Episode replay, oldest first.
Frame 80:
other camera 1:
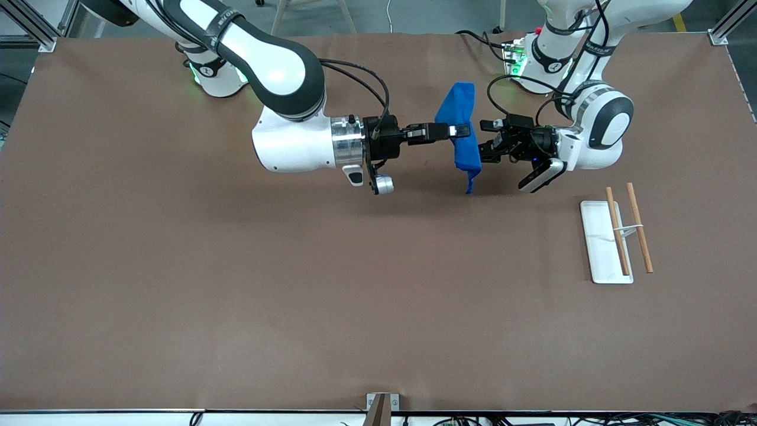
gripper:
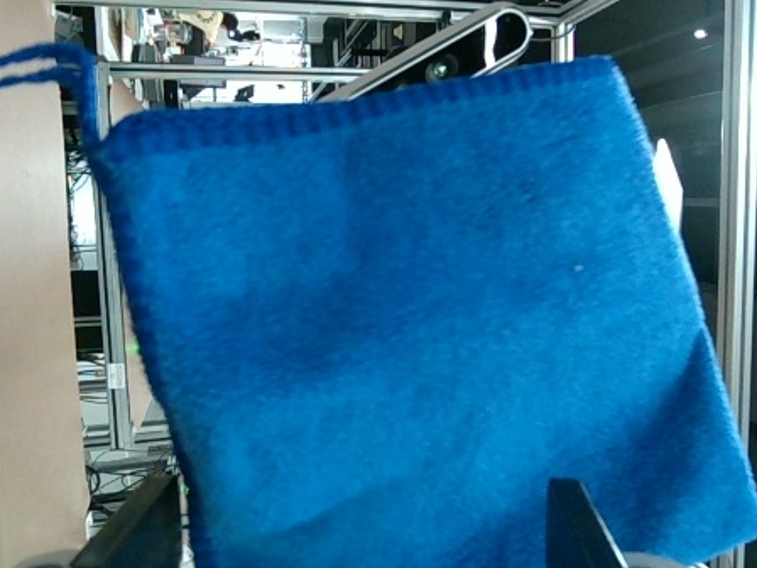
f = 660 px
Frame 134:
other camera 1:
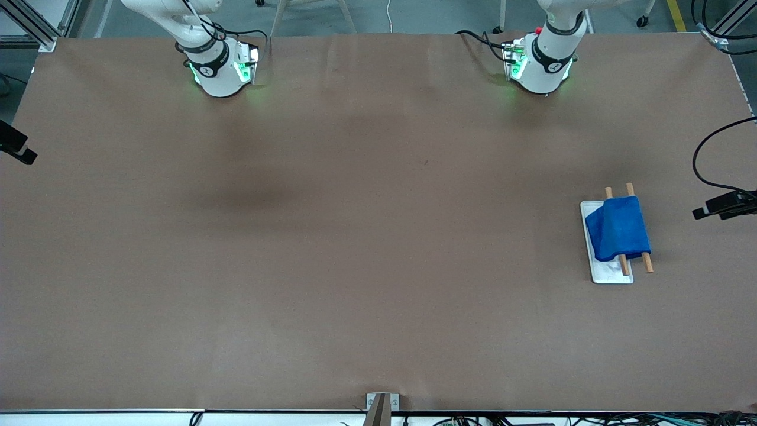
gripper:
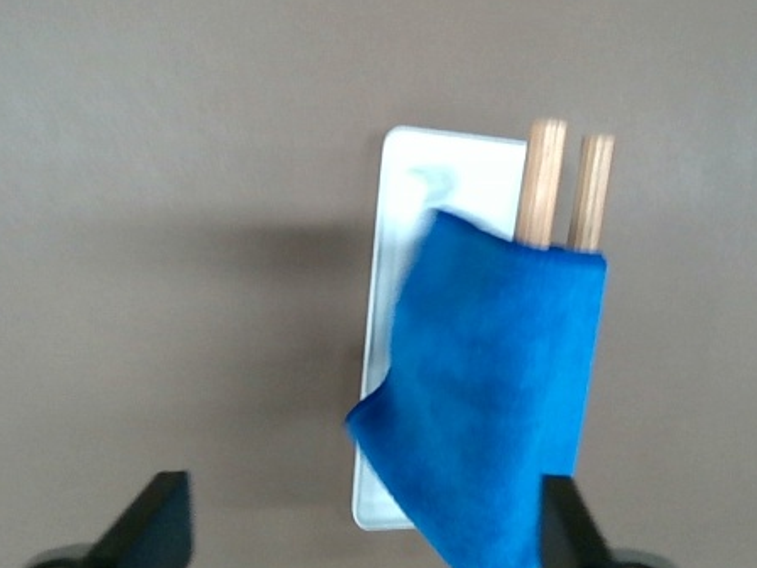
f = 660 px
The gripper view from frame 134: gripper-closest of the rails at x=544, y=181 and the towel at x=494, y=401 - The towel.
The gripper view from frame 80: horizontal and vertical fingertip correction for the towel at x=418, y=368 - Right by 13 millimetres, up by 39 millimetres.
